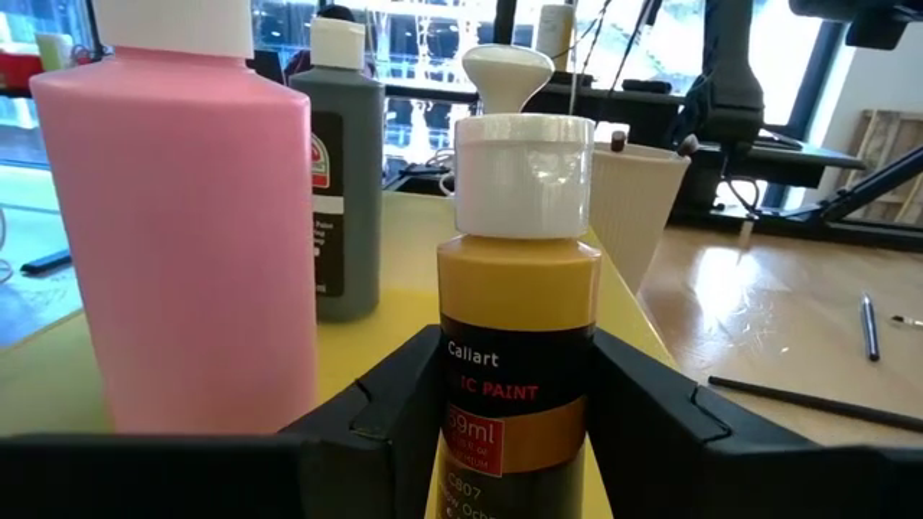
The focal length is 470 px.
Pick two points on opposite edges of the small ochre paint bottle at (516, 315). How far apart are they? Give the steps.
Physical span ≈ 2.9 cm
Edge pixels: (441, 315), (594, 316)
Span in pixels = √((594 − 441)² + (316 − 315)²) = 153 px
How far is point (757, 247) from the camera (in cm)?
50.1
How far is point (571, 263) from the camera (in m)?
0.08
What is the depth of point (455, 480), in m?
0.09
